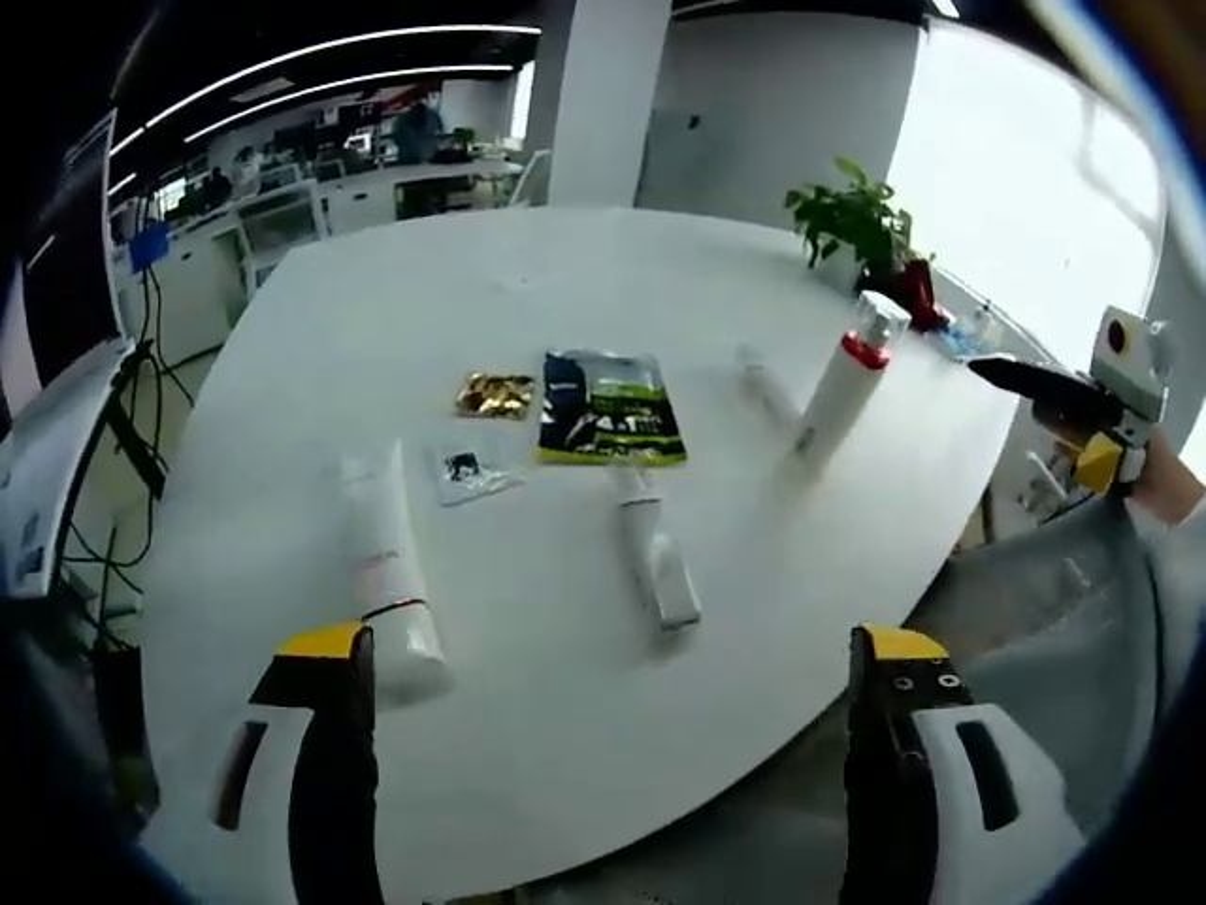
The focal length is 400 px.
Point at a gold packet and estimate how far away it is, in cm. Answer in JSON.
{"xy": [496, 391], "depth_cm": 35.0}
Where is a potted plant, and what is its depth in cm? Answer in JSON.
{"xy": [860, 223], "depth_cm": 70.5}
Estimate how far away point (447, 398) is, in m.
0.335
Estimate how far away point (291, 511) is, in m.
0.226
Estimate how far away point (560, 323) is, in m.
0.457
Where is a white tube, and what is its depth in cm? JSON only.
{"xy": [381, 559], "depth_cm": 19.3}
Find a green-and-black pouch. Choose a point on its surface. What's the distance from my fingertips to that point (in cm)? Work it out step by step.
Where the fingertips would meet: pixel (603, 606), depth ≈ 12.4 cm
Green-and-black pouch: pixel (607, 408), depth ≈ 35.0 cm
Forward = object depth − fingertip depth = 35.0 − 12.4 = 22.6 cm
Right of the fingertips ≈ 0.0 cm
Down from the fingertips ≈ -9.0 cm
Total distance = √(forward² + right² + down²) = √(22.6² + 0.0² + (-9.0)²) = 24.3 cm
